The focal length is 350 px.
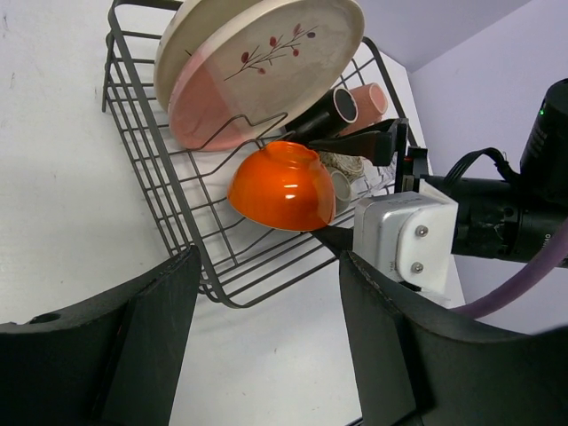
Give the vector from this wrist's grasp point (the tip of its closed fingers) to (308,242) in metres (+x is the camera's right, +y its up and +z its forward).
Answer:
(0.041, -0.020, 0.325)

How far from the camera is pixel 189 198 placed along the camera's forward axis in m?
0.373

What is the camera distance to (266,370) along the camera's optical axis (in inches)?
14.99

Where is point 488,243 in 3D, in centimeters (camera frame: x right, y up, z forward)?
(13.7, -1.9, 22.9)

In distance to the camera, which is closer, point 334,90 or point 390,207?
point 390,207

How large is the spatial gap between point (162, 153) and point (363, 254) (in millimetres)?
157

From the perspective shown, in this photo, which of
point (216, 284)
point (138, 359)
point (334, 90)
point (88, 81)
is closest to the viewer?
point (138, 359)

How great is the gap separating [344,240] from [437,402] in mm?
255

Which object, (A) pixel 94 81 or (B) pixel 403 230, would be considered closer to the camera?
(B) pixel 403 230

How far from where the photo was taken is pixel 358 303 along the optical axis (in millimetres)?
113

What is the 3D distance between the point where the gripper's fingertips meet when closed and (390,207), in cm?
6.7

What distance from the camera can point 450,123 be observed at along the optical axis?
2.739 feet

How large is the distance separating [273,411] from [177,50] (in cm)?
36.6

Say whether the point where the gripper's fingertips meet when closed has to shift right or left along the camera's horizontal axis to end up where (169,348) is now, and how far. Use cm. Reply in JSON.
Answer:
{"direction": "left", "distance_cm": 3.1}

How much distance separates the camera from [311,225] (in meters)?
0.336

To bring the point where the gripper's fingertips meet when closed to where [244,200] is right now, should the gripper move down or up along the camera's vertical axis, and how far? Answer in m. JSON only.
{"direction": "up", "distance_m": 0.032}

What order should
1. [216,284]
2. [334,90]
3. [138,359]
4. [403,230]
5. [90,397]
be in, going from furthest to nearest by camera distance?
[334,90] > [216,284] > [403,230] > [138,359] > [90,397]

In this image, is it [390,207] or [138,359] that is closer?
[138,359]

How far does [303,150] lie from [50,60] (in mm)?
251

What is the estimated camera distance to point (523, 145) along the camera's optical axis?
721 millimetres

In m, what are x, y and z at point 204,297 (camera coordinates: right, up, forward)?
(-0.080, -0.085, 0.355)

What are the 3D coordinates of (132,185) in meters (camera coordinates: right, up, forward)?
(-0.146, 0.028, 0.336)

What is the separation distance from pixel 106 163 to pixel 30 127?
65 mm

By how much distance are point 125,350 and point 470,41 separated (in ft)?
3.201

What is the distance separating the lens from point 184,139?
1.114ft

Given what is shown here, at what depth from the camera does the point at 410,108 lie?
829 millimetres

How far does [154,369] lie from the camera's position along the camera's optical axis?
0.099 metres
